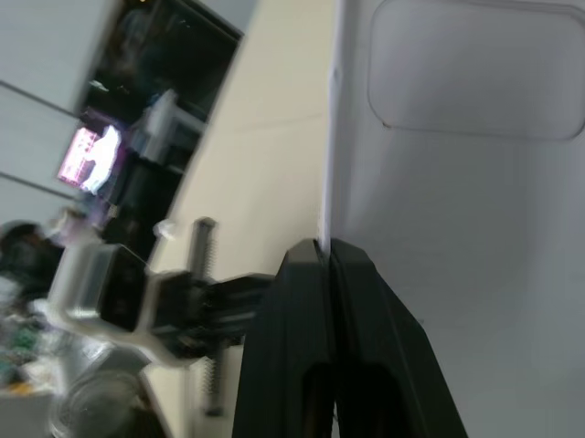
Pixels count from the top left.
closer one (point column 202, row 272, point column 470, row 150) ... Point column 470, row 150.
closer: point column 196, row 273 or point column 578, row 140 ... Point column 578, row 140.
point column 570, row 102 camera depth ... 5.1 in.
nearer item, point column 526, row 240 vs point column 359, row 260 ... Point column 359, row 260.
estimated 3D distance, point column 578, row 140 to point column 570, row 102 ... 0.6 in.
